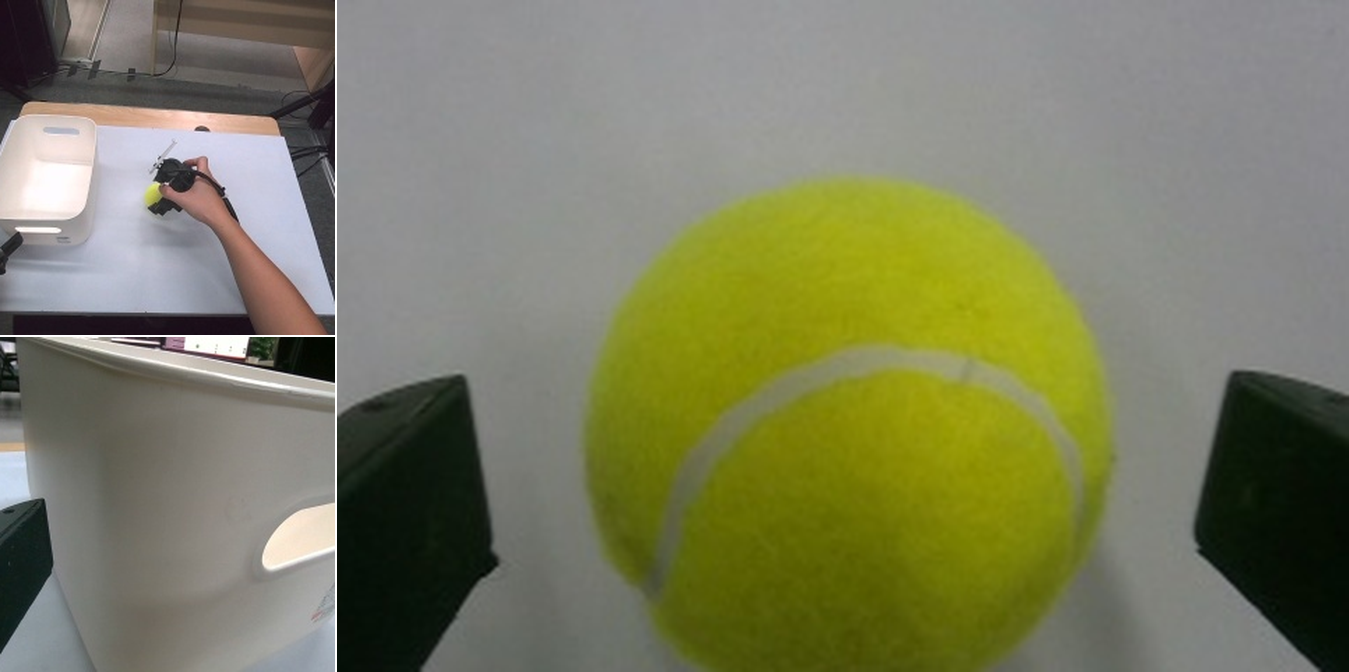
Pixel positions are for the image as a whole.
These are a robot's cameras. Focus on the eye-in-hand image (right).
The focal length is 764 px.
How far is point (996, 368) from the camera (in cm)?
7.4
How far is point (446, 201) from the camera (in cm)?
14.0
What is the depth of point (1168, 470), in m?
0.136
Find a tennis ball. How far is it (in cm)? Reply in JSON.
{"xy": [849, 435], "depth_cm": 7.1}
